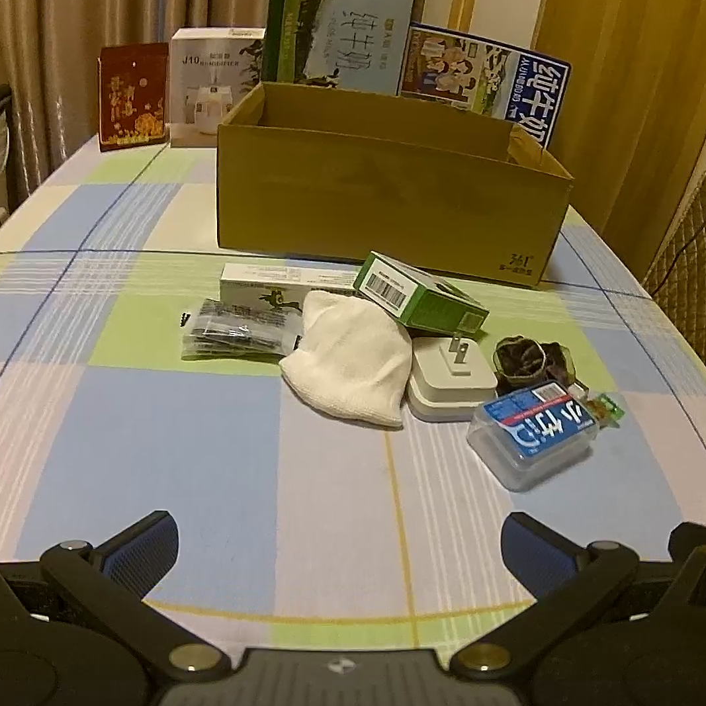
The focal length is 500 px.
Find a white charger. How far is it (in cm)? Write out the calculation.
Location: (452, 380)
Opposite edges: (409, 378), (495, 382)
Span in the image = sqrt((495 - 409)**2 + (382 - 378)**2) = 86 px
Real span ~ 6.1 cm
Distance = focal length * real span / span in the image = 500 * 6.1 / 86 = 35.5 cm
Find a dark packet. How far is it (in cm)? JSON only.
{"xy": [239, 331], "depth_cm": 34.6}
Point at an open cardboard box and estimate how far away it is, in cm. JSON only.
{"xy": [385, 200], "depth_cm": 42.6}
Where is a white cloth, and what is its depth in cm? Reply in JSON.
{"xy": [349, 367], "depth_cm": 32.8}
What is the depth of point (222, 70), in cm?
58.1
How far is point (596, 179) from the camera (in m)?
0.877
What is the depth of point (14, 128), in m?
1.233
